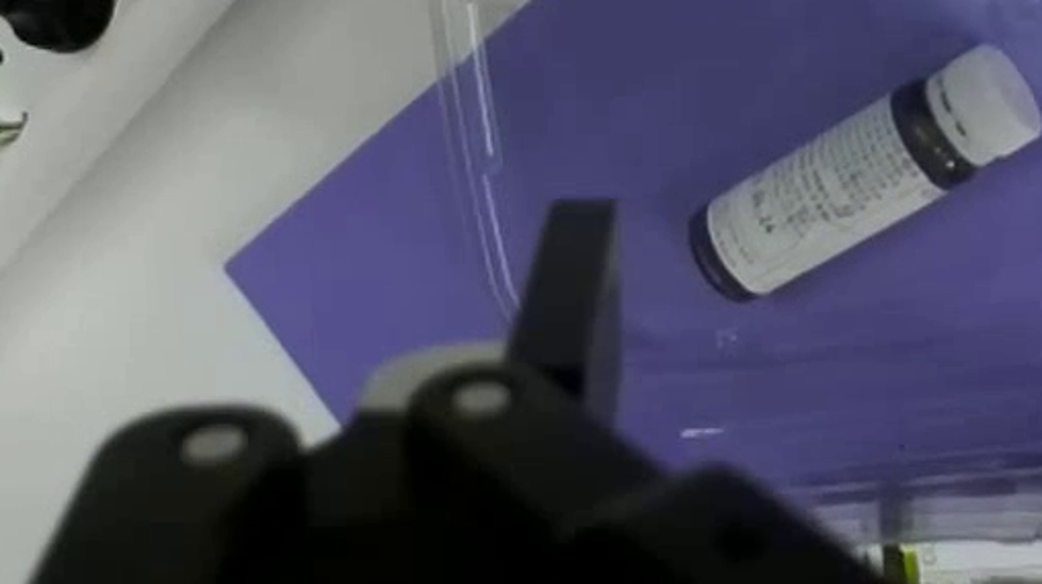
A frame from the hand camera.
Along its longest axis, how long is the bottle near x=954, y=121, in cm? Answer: I'd say 8.0 cm.
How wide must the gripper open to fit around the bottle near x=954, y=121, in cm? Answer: Roughly 2.3 cm.
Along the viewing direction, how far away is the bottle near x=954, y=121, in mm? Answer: 300 mm from the camera.
